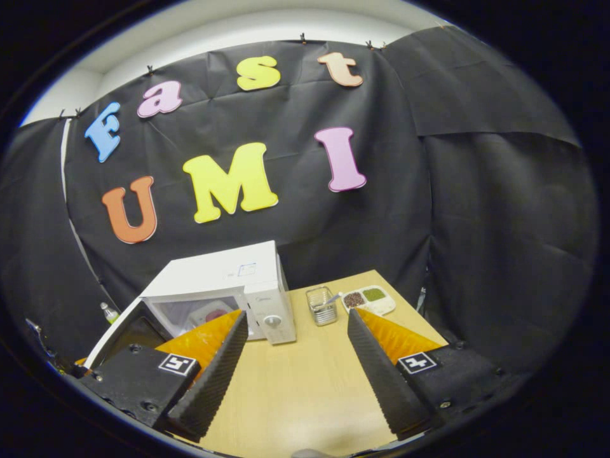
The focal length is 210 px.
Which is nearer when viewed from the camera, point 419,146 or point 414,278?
point 419,146

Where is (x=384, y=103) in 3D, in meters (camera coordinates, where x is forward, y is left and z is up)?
(0.740, -0.397, 0.685)

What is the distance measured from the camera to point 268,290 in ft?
1.412

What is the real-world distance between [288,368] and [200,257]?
0.520 m

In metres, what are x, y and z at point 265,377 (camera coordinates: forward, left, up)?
(0.375, 0.092, -0.429)

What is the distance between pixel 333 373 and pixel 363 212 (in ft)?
2.372

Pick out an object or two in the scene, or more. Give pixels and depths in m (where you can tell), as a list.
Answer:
- microwave oven [230, 280]: 0.468 m
- glass container [321, 305]
- open door [132, 331]
- plate [209, 315]

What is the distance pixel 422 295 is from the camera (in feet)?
3.732

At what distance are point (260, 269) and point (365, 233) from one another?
562mm

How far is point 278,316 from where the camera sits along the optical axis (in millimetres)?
457

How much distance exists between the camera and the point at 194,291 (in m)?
0.424

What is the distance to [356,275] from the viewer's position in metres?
0.828

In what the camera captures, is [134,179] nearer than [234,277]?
No

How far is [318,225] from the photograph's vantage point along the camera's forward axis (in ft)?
2.819

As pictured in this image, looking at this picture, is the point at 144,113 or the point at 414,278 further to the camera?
the point at 414,278

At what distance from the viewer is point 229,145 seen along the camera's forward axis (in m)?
0.726

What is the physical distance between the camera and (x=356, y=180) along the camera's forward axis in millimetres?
829

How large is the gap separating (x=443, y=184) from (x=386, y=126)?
402mm
